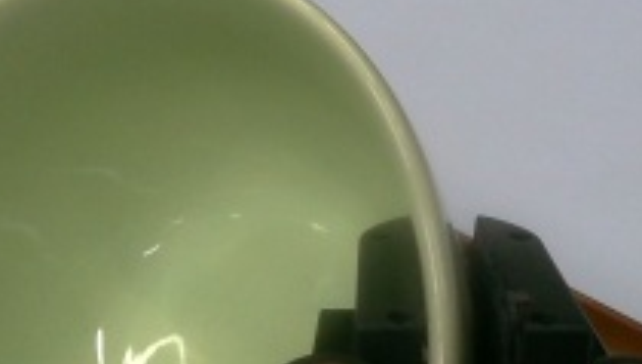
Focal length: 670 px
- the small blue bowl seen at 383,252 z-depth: not in frame
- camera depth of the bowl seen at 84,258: 177 mm
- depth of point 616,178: 240 mm
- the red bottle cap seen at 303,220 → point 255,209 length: not in frame
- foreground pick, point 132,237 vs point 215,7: point 215,7
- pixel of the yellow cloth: not in view
